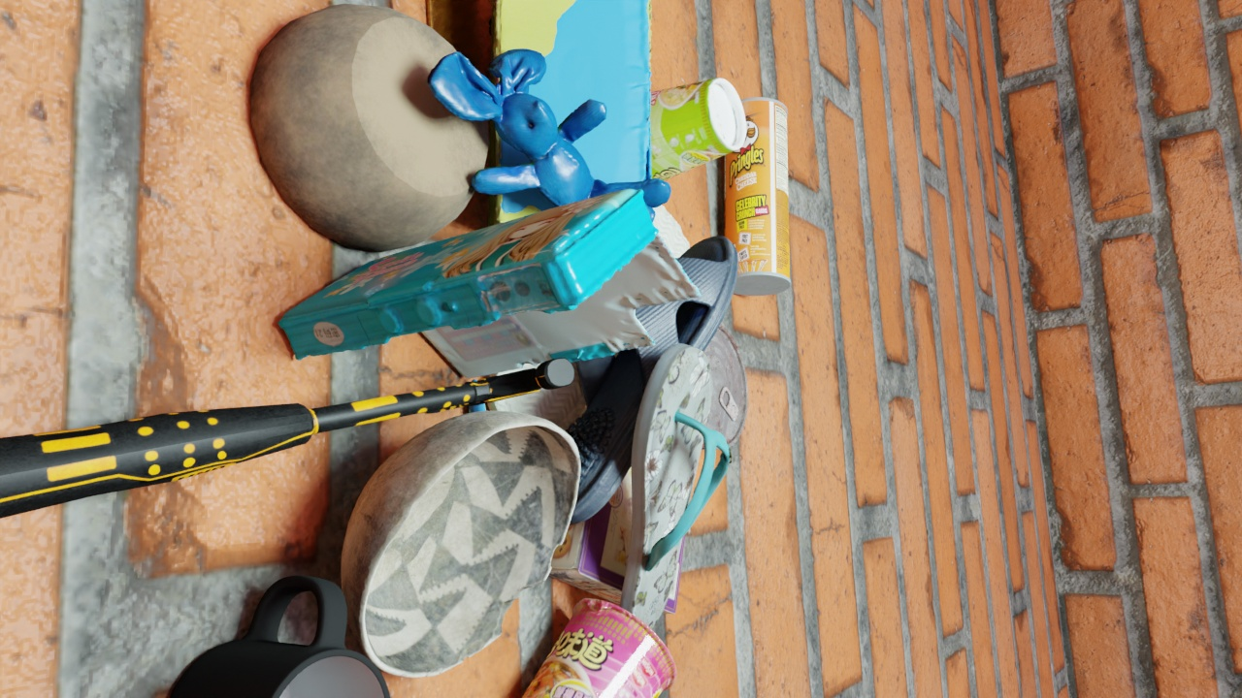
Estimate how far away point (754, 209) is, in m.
0.987
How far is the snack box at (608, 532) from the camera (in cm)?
77.0
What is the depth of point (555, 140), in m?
0.572
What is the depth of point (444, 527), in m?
0.523
